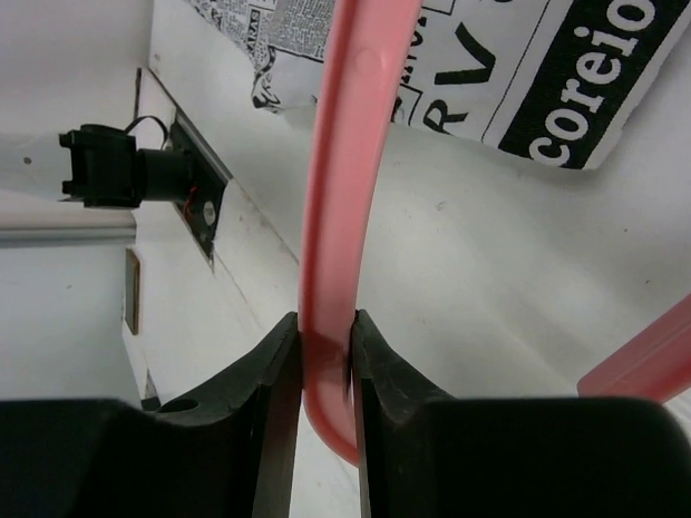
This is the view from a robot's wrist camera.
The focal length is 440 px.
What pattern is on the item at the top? Black-and-white newspaper-style print
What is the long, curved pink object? It is a smooth, glossy pink strip that looks like plastic.
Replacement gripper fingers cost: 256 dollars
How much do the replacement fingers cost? 256 dollars
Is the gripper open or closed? The gripper is closed on a pink strip.
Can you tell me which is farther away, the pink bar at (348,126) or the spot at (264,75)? spot at (264,75)
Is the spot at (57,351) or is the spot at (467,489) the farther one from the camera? spot at (57,351)
